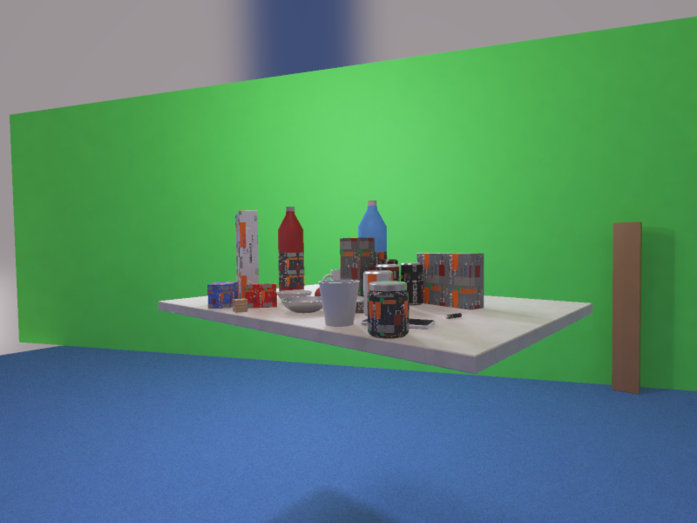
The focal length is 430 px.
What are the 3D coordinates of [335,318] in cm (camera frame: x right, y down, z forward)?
(-2.7, 12.3, 91.8)

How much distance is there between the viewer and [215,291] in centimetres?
122.3

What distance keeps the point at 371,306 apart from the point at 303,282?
67.7cm

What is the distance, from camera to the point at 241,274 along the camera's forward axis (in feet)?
4.216

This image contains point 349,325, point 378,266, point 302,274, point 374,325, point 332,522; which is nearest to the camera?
point 374,325

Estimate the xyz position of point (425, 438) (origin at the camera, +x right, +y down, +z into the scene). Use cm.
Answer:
(40.5, 93.1, 223.4)

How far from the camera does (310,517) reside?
1600 mm

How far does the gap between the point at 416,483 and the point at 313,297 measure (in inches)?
43.94

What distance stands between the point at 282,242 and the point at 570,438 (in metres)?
1.863

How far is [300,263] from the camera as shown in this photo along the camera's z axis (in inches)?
56.49

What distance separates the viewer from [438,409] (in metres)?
2.634

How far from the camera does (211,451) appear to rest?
2124mm

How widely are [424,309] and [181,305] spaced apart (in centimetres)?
73.6

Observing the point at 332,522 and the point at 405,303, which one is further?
the point at 332,522

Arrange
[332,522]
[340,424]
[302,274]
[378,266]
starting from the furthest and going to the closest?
[340,424] > [332,522] > [302,274] > [378,266]

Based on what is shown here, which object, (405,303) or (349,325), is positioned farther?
(349,325)

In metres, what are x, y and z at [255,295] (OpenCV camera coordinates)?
(-0.266, 0.096, 1.220)

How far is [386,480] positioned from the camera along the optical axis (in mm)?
1842

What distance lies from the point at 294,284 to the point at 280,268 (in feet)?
0.229

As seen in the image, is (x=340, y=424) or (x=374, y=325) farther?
(x=340, y=424)

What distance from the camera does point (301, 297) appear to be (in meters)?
1.203

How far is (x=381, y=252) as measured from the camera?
127.3 cm

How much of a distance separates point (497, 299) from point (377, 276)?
1.674 ft
